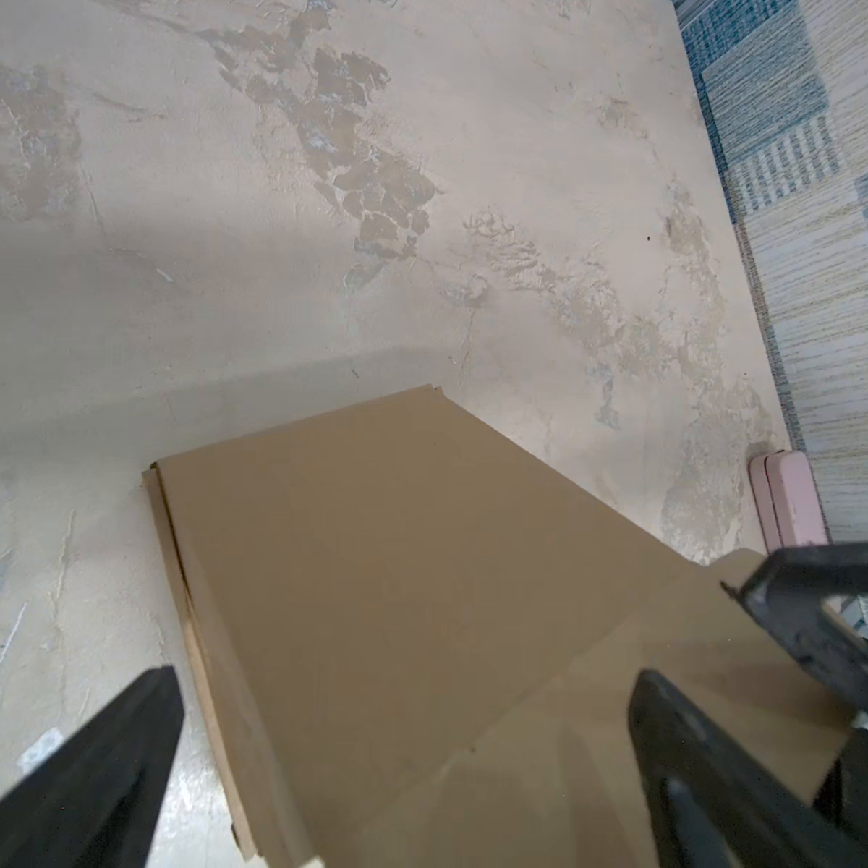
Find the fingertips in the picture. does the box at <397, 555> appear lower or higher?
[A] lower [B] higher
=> [B] higher
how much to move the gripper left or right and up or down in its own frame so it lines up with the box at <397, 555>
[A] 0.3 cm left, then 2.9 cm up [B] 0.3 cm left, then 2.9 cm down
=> [B] 0.3 cm left, then 2.9 cm down
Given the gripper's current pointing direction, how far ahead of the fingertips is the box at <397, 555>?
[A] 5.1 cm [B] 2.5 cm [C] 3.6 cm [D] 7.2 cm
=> [D] 7.2 cm
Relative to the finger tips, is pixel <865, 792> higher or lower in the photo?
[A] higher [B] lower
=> [B] lower
